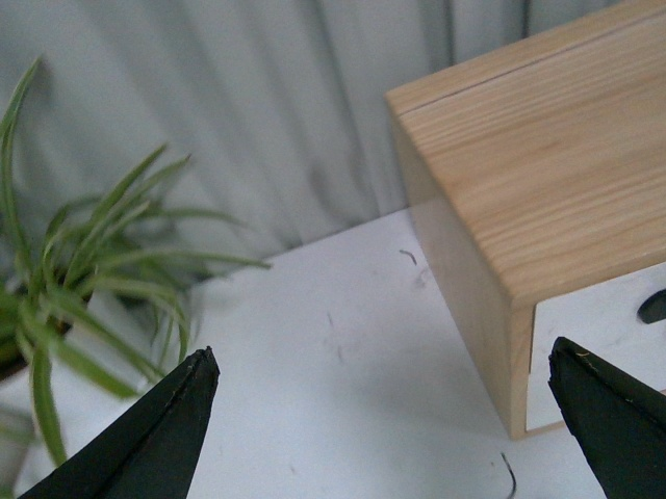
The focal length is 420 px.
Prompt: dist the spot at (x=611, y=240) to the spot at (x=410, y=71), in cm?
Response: ~28.8 centimetres.

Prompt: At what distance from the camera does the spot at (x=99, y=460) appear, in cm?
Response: ~6.5 centimetres.

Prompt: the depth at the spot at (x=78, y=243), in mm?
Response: ~446 millimetres.

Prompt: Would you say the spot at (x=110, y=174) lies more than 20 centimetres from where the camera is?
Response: Yes.

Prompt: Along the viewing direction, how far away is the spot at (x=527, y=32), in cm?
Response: ~41.1 centimetres.

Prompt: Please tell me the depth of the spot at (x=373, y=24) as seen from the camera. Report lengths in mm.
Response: ~381 millimetres.

